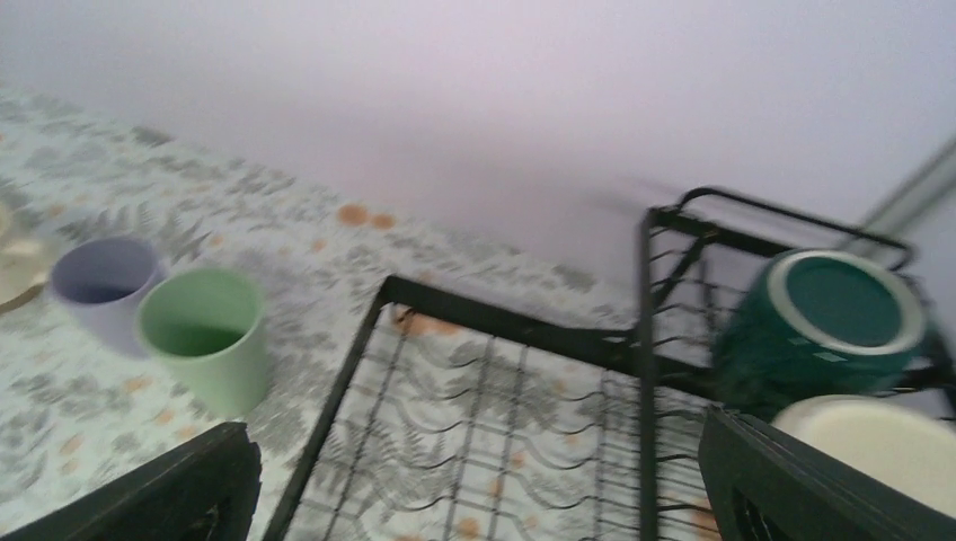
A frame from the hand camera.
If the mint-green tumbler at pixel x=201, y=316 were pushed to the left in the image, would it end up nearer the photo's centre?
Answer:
no
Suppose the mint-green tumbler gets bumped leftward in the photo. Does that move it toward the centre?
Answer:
no
